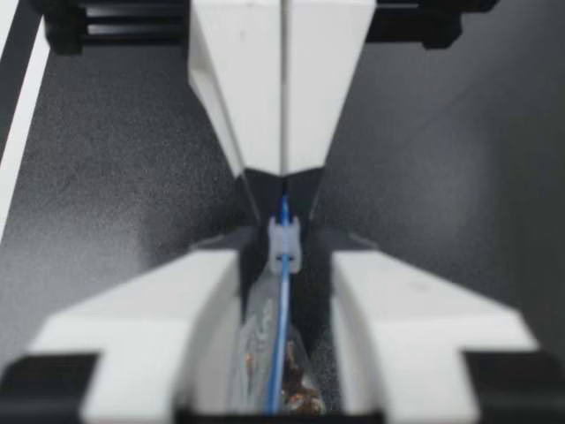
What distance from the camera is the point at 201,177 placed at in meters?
0.32

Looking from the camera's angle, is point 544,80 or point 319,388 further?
point 544,80

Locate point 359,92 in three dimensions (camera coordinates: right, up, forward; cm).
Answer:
(5.1, 8.2, 36.1)

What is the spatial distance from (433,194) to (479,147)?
0.05 metres

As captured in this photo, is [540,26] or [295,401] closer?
[295,401]

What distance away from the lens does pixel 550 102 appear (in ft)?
1.24

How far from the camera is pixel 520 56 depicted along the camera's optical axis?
390mm

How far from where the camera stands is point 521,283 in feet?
1.04

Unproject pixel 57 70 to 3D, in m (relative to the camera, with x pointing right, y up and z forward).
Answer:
(-0.136, 0.092, 0.344)

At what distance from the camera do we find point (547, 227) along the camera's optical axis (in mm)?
336

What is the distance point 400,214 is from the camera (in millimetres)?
328

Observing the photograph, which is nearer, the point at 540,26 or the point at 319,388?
the point at 319,388

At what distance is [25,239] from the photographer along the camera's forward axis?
29.9 cm

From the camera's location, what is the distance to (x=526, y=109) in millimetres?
371

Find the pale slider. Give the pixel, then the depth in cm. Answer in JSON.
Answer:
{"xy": [284, 238], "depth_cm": 14.4}

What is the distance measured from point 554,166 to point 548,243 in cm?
5.5

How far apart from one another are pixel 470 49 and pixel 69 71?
0.871 feet

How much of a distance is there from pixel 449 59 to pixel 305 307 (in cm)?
20.3
